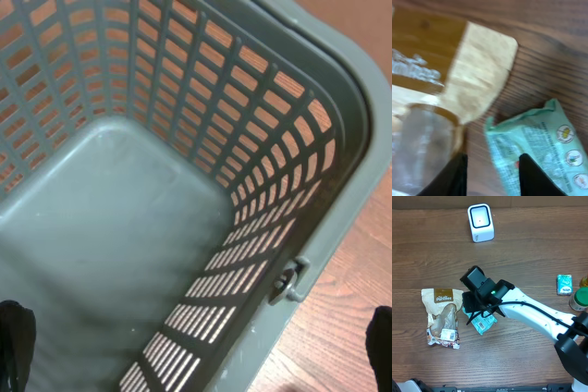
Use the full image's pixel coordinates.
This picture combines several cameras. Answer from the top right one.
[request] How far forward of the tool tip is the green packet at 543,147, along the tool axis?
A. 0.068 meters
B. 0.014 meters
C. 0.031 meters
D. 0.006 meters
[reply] C
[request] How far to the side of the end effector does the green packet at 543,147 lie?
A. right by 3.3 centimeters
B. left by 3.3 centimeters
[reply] A
